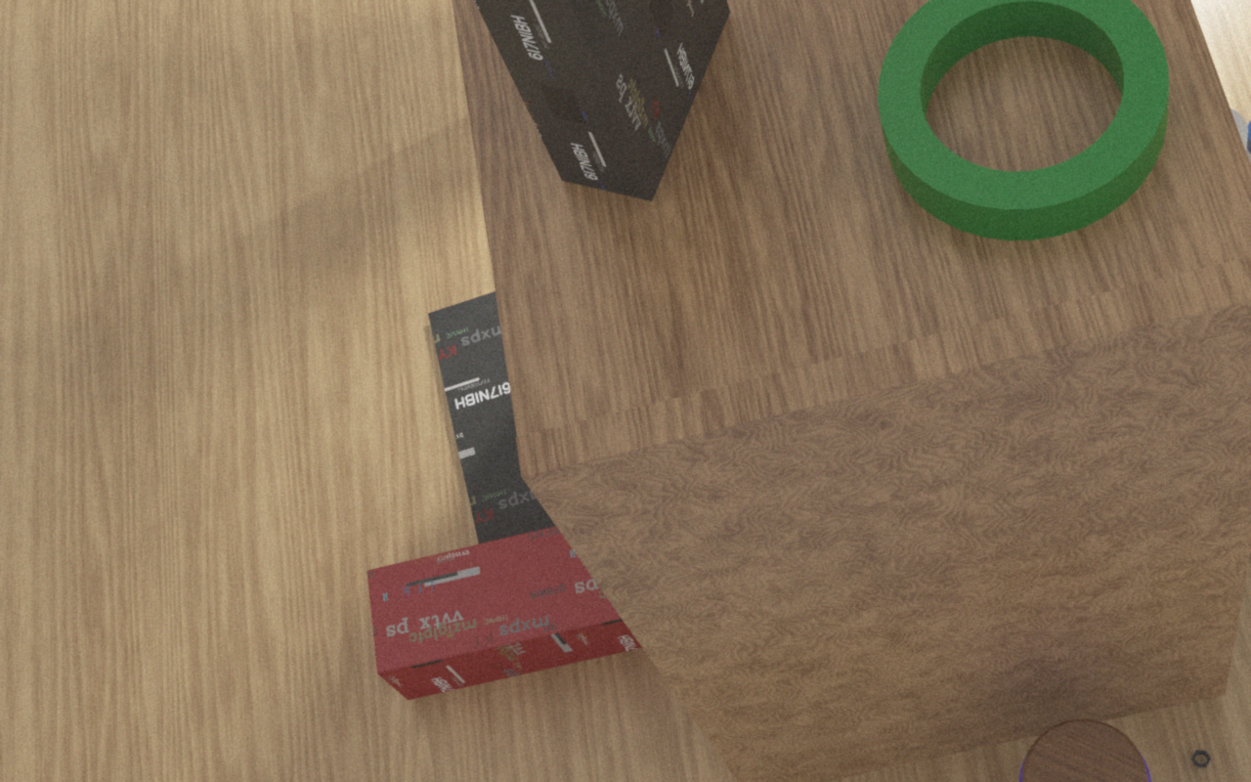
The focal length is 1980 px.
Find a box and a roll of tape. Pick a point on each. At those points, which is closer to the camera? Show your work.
Box: at (489, 615), depth ≈ 124.3 cm
Roll of tape: at (1037, 191), depth ≈ 72.9 cm
Comparison: 72.9 < 124.3
Answer: roll of tape
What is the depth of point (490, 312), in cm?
139.6
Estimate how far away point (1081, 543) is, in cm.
91.5
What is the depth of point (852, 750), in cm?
116.3
